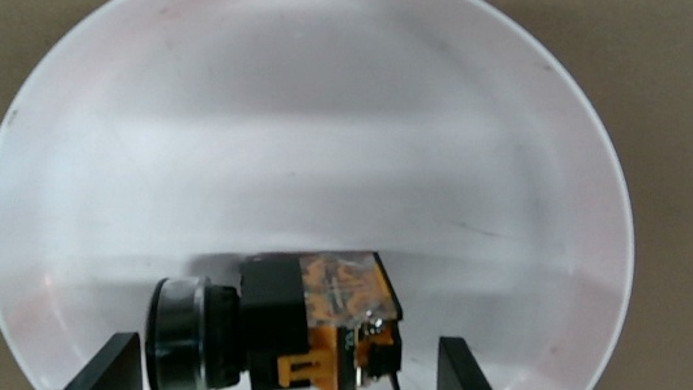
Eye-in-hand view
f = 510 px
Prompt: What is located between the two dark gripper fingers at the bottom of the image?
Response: A black and orange device with a round black end is between the gripper fingers.

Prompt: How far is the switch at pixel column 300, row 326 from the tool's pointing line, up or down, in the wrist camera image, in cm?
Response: Up: 2.0 cm.

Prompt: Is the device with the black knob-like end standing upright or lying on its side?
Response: Lying on its side

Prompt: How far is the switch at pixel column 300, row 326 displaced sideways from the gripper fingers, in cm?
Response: Right: 0.3 cm.

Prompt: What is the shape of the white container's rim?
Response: Round

